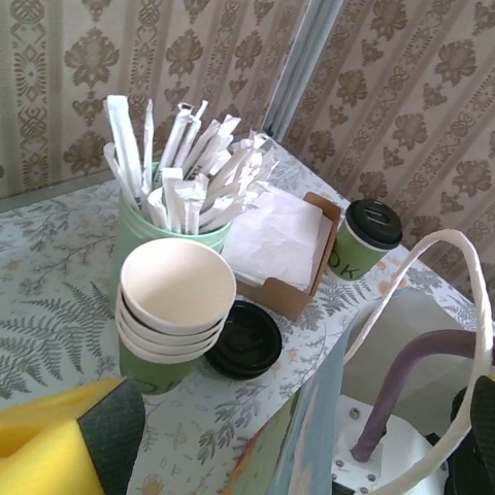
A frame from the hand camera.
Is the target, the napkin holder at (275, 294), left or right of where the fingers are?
left
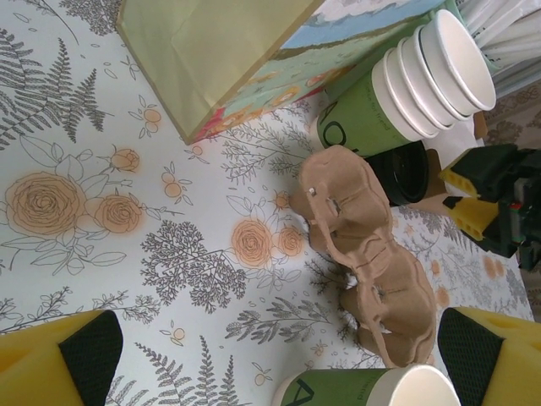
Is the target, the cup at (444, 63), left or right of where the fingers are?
right
